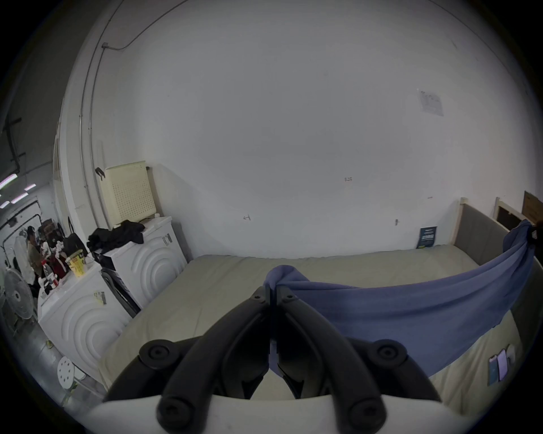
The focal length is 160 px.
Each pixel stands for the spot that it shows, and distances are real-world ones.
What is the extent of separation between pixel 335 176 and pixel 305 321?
0.892m

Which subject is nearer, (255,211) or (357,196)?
(357,196)

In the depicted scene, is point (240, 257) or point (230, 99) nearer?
point (230, 99)

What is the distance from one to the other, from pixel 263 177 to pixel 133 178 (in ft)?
3.313

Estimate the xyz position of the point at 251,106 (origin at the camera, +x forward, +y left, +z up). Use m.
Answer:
(0.791, 0.118, 0.650)

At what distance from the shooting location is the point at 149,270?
825 millimetres

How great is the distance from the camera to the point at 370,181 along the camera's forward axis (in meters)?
0.796

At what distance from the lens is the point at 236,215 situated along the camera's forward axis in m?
1.078

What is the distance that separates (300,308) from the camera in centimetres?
7.8

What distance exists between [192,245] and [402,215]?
5.368 feet

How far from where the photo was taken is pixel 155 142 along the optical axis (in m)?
1.009

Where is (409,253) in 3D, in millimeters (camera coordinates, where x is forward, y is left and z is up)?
(780, -895, -236)

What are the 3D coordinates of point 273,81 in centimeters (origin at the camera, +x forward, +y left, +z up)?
(70.4, -1.1, 78.3)

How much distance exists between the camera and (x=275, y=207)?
0.990m

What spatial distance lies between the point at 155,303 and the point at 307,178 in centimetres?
114.4

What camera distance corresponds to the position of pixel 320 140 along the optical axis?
0.787 m

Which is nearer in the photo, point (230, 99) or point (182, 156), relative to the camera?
point (230, 99)

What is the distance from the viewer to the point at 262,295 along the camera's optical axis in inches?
3.70

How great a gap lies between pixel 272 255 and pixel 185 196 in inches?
31.36

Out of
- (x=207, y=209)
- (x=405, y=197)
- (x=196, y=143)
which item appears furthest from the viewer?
(x=207, y=209)

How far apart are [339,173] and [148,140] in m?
1.518

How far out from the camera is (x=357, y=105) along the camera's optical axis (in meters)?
0.657

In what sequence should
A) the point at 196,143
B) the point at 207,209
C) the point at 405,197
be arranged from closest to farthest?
the point at 405,197
the point at 196,143
the point at 207,209
